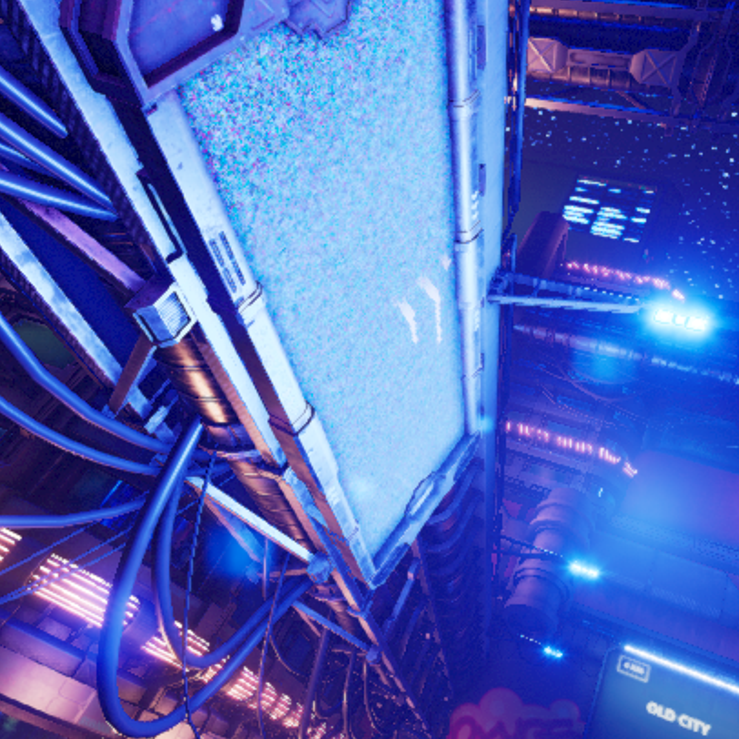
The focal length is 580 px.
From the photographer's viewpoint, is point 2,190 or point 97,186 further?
point 97,186

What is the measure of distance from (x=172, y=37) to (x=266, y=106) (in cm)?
77

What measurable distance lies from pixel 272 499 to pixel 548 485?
132 ft

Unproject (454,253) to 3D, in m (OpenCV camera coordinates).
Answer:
(0.95, -1.21, 6.51)

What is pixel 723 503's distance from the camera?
41.5 meters

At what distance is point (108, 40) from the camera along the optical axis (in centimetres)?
288

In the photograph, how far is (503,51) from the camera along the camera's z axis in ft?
23.6

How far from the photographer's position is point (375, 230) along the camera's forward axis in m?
5.20

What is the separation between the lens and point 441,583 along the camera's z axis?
1531 centimetres

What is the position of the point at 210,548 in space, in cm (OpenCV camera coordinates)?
(-370, 429, 1371)

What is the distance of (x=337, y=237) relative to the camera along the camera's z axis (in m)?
4.83

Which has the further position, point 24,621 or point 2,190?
point 24,621

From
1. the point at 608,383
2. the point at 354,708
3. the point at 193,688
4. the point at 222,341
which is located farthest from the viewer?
the point at 608,383

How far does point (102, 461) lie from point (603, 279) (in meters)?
59.5

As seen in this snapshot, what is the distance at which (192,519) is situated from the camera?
13.5m

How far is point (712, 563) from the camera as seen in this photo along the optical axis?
30732 millimetres

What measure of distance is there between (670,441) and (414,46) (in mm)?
49057

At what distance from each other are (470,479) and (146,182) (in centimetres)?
1020

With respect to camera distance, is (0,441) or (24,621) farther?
(0,441)

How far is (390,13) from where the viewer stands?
4434 millimetres

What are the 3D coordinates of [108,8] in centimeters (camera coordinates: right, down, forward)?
(-108, -150, 287)

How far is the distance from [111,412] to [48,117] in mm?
3469

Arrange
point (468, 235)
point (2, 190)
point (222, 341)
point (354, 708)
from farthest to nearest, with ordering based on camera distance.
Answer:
point (354, 708)
point (468, 235)
point (222, 341)
point (2, 190)
